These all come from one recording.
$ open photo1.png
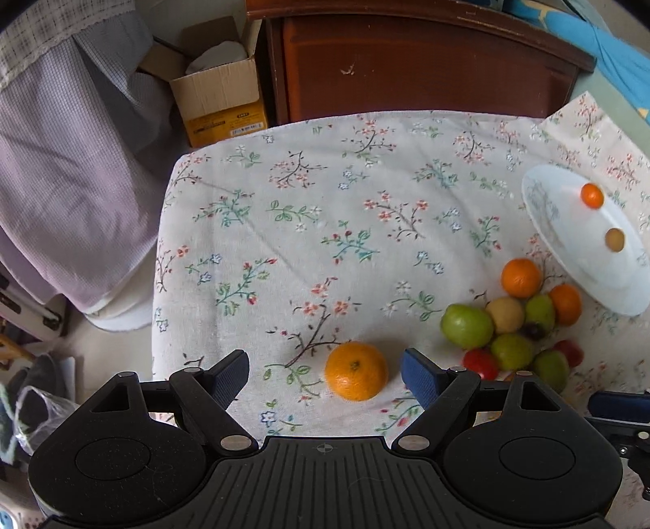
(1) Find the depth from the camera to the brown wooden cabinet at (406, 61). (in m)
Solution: 0.258 metres.
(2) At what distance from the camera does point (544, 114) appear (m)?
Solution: 0.332 metres.
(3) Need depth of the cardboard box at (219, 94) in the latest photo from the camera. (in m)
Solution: 0.352 metres.
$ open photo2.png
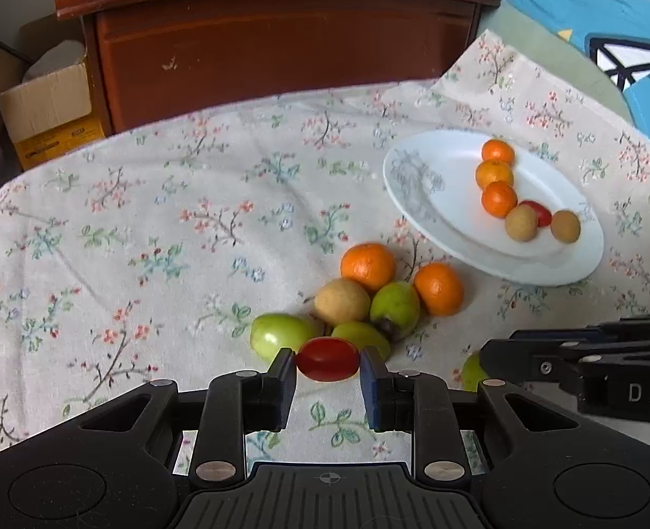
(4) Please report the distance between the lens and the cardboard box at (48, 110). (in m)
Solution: 0.361 metres.
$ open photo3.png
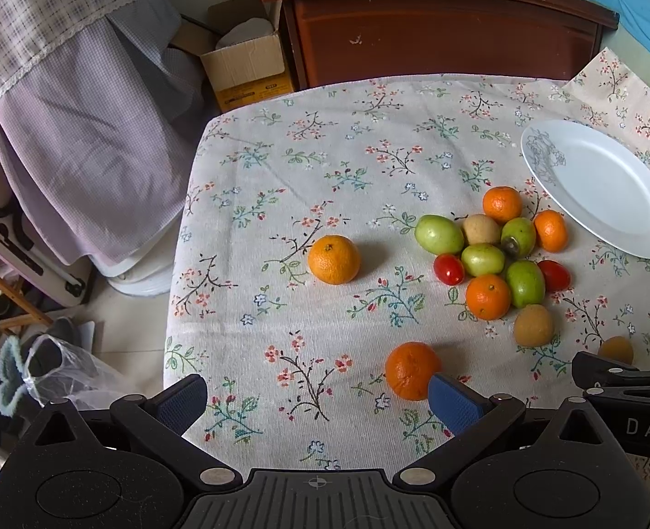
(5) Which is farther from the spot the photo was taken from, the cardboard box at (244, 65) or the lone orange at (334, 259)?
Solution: The cardboard box.
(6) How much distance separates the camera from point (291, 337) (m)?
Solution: 0.216 metres.
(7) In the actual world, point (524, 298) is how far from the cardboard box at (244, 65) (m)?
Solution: 0.495 metres.
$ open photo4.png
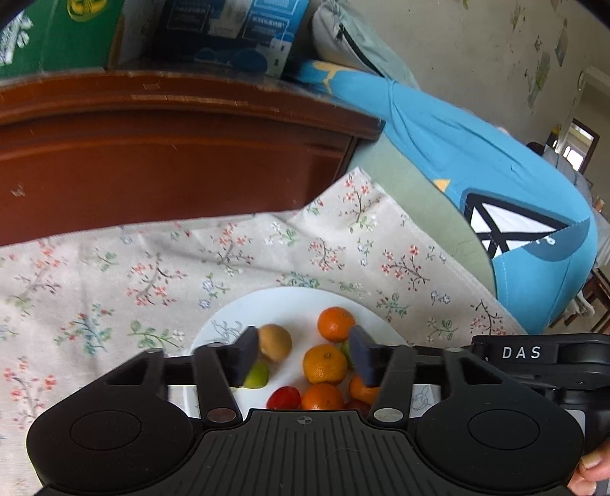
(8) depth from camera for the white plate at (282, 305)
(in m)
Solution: 0.252 metres.
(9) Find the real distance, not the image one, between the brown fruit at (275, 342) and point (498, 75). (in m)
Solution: 1.516 metres.
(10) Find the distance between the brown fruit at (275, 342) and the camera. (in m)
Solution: 0.209 metres.
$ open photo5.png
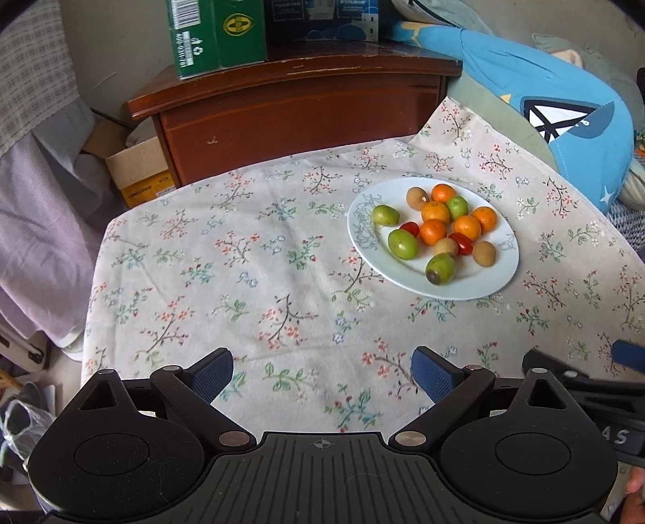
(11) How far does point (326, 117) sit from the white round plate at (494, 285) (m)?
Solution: 0.323 metres.
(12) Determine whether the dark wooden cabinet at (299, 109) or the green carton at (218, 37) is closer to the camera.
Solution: The green carton.
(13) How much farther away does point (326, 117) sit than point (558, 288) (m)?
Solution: 0.123 metres.
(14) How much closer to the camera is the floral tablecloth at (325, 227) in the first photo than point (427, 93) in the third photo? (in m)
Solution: 0.126 metres.
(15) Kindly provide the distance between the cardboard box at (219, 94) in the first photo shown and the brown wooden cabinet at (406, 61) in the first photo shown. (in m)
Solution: 0.258 metres.
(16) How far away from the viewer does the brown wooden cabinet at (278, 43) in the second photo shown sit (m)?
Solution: 0.339 metres.
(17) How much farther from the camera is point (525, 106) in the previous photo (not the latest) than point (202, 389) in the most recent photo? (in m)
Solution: 1.062 metres.
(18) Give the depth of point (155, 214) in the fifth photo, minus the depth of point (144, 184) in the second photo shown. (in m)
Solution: 0.084 metres.
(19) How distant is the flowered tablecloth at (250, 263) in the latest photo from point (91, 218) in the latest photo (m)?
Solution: 0.397 metres.
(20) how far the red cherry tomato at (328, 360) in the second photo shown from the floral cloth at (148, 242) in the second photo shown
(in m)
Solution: 0.170 metres.
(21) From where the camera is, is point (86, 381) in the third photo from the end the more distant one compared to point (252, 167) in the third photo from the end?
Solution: Yes.
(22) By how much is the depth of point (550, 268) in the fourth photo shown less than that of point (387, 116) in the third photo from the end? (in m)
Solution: 0.160 metres.
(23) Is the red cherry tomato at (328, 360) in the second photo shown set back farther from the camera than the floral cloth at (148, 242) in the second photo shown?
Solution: No.
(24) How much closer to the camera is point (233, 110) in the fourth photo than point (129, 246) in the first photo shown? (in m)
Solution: 0.192 metres.
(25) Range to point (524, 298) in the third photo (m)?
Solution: 0.193 metres.
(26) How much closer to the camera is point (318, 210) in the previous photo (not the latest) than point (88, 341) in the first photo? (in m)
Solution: 0.164 metres.
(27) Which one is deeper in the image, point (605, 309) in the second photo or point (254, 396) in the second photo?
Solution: Point (605, 309) in the second photo.
